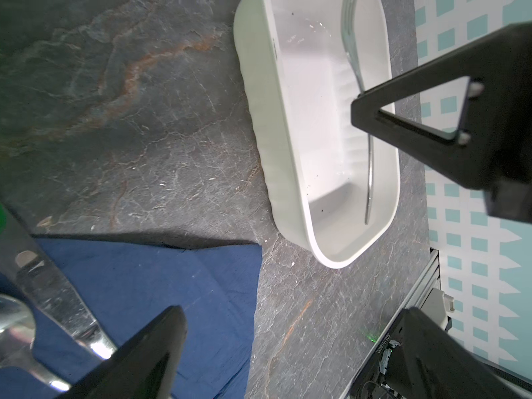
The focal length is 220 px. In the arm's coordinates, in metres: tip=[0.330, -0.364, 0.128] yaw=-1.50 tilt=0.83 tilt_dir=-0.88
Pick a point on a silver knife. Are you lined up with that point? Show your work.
Silver knife: at (41, 286)
Going straight down, the gripper lands at: (202, 263)
Gap right in the image ≈ -0.083 m
Gap up in the image ≈ 0.003 m
Image right, in the arm's axes = (cos(yaw), sin(yaw)) = (cos(-1.50), sin(-1.50)) = (0.071, -0.997)
Image up, in the arm's axes = (-sin(yaw), cos(yaw)) = (0.997, 0.071)
Move = gap right × image right + gap up × image up = -0.083 × (0.071, -0.997) + 0.003 × (0.997, 0.071) = (-0.003, 0.083) m
New position = tip + move = (0.330, -0.364) + (-0.003, 0.083) = (0.327, -0.281) m
Distance to move = √((-0.003)² + 0.083²) = 0.083 m
Lined up (within 0.02 m)? 0.083 ≥ 0.02, so no
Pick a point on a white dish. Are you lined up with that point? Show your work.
White dish: at (300, 83)
Going straight down, the gripper lands at: (202, 263)
Gap right in the image ≈ 0.110 m
Gap up in the image ≈ 0.158 m
Image right, in the arm's axes = (cos(yaw), sin(yaw)) = (cos(-1.50), sin(-1.50)) = (0.071, -0.997)
Image up, in the arm's axes = (-sin(yaw), cos(yaw)) = (0.997, 0.071)
Move = gap right × image right + gap up × image up = 0.110 × (0.071, -0.997) + 0.158 × (0.997, 0.071) = (0.165, -0.098) m
New position = tip + move = (0.330, -0.364) + (0.165, -0.098) = (0.495, -0.462) m
Distance to move = √(0.165² + (-0.098)²) = 0.192 m
Lined up (within 0.02 m)? 0.192 ≥ 0.02, so no
